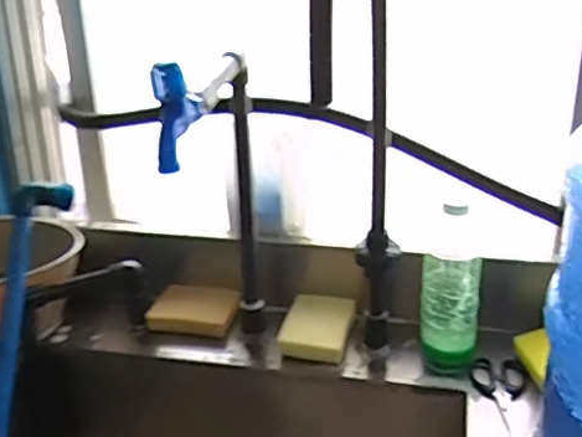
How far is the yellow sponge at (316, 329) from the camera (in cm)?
84.8
